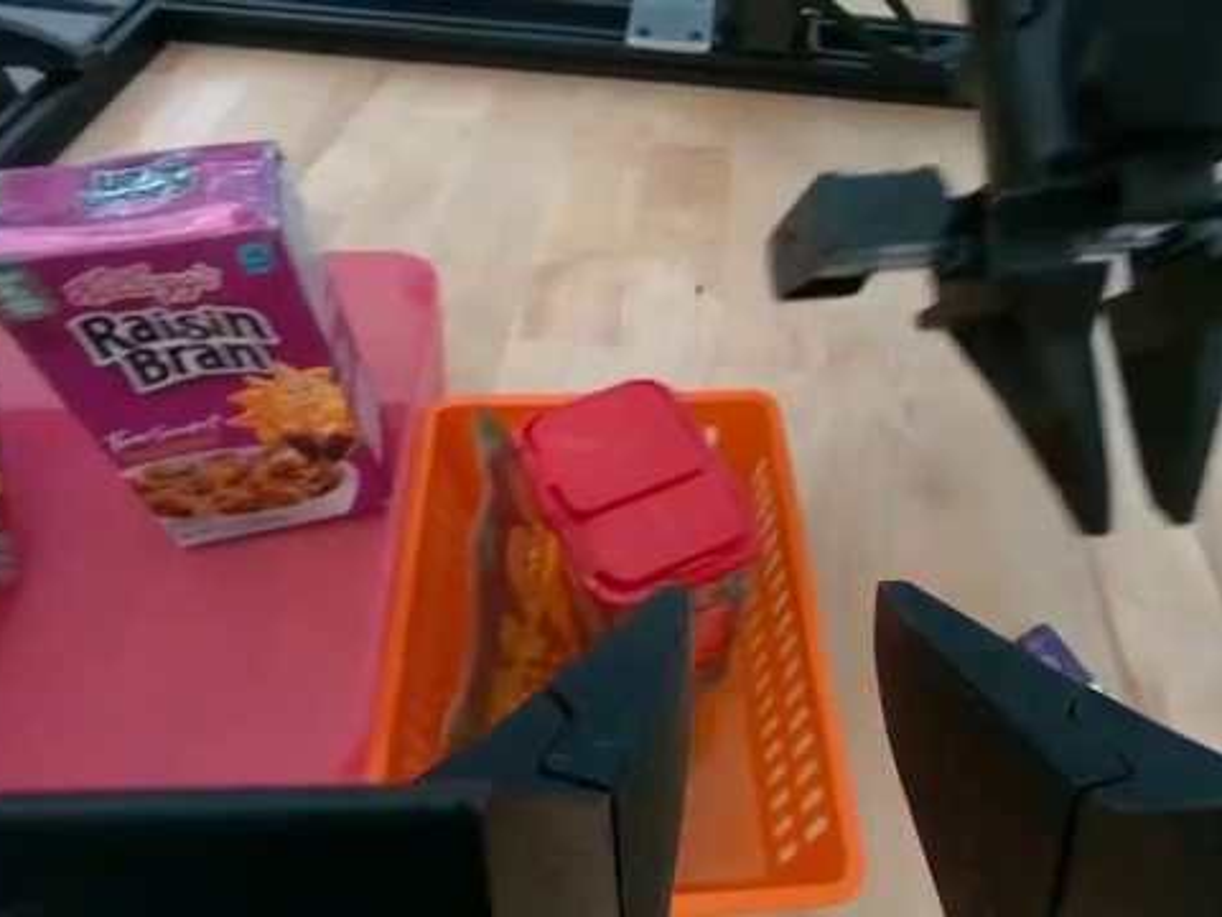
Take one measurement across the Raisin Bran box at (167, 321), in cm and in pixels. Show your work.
Physical size ≈ 12.3 cm
Edges: (103, 158), (252, 535)
Apparent size = √((252 - 103)² + (535 - 158)²) = 405 px
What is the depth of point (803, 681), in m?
0.22
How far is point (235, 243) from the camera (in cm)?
20.1
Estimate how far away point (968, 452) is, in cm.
33.4
